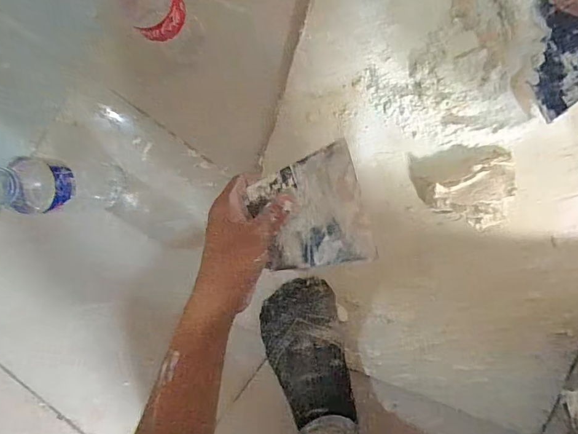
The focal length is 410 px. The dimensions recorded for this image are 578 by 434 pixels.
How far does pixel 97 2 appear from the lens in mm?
443

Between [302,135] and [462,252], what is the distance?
220mm

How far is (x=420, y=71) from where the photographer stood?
44.0cm

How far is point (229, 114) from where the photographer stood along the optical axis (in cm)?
48.9

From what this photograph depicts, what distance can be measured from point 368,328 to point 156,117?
354 millimetres

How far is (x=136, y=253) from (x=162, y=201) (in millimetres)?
85

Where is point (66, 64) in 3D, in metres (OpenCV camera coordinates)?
(-0.262, -0.179, 0.468)

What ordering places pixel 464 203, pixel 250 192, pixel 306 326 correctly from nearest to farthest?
pixel 250 192 < pixel 464 203 < pixel 306 326

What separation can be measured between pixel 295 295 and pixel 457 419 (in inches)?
9.31

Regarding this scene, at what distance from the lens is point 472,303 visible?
473mm

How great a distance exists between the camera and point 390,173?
0.462 meters

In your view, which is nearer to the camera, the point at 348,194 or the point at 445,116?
the point at 348,194

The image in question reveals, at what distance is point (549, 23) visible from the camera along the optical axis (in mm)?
360

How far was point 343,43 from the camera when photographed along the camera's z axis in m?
0.451

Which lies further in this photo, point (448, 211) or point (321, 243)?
point (448, 211)

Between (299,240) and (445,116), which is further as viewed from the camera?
(445,116)

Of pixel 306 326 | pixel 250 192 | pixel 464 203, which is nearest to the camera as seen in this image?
pixel 250 192

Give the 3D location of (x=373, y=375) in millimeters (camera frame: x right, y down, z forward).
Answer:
(98, 185, 483)

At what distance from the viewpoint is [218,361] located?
335 millimetres

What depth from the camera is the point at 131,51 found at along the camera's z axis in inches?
18.38

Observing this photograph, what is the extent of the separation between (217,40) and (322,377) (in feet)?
1.310

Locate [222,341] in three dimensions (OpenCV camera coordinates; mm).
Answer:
(-56, 103, 336)

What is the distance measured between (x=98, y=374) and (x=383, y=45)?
0.556 m
